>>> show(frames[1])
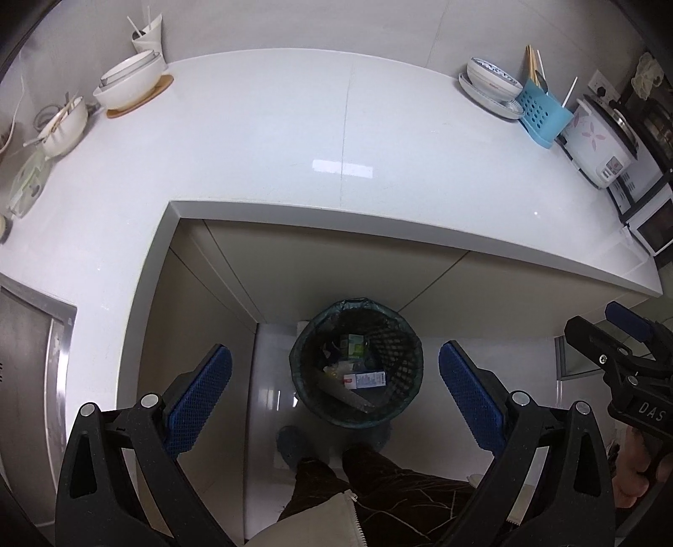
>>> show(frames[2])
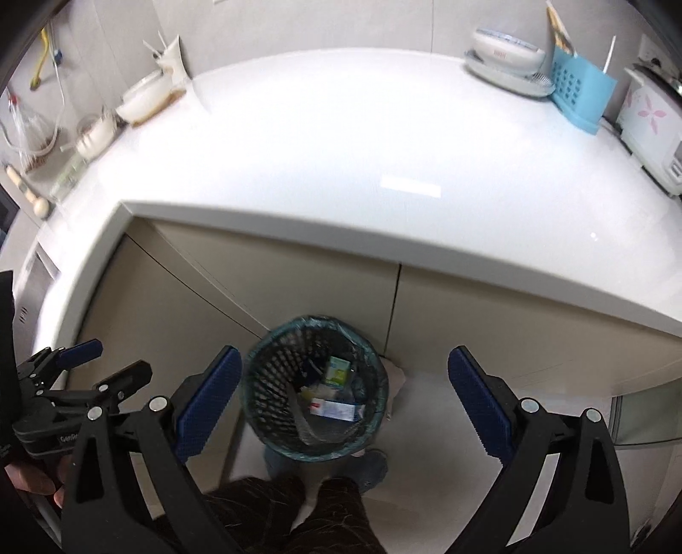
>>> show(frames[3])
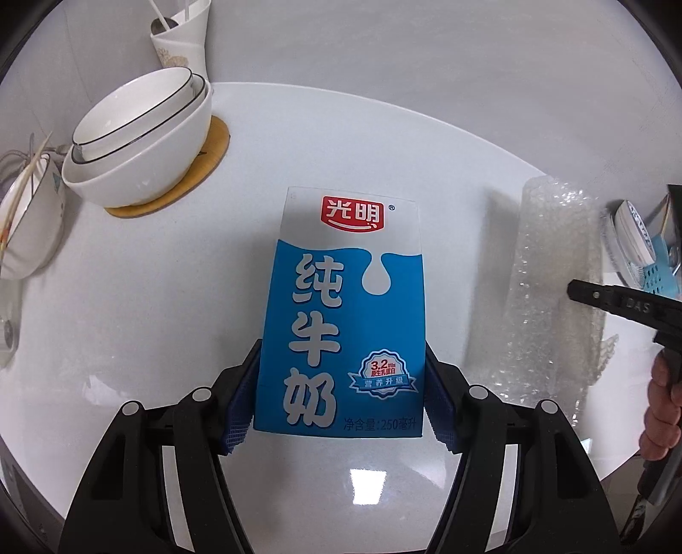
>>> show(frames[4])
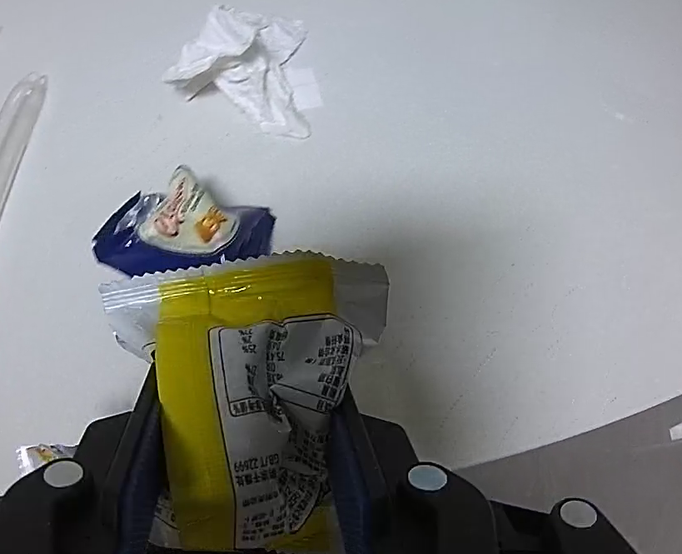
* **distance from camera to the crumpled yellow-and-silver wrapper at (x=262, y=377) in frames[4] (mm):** 103
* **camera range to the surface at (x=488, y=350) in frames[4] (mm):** 244
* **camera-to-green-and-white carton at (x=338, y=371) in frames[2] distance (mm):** 625
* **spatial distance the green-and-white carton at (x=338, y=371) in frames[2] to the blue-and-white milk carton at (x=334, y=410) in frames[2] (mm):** 101
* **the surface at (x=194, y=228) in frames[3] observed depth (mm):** 210
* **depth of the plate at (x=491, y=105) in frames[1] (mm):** 343
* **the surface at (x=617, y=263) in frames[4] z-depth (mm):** 257
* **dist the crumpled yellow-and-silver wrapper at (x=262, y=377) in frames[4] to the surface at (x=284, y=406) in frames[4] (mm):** 7
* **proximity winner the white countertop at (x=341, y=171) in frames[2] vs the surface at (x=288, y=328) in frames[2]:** white countertop at (x=341, y=171) in frames[2]
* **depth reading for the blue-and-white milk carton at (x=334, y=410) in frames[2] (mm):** 572
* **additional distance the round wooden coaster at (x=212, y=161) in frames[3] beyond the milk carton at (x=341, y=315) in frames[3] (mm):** 142
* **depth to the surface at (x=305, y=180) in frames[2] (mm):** 228
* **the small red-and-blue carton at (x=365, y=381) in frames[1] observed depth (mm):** 576
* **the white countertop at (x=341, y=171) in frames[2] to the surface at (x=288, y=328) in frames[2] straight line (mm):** 360
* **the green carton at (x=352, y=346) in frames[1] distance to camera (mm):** 622
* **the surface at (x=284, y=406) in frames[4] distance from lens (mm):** 102
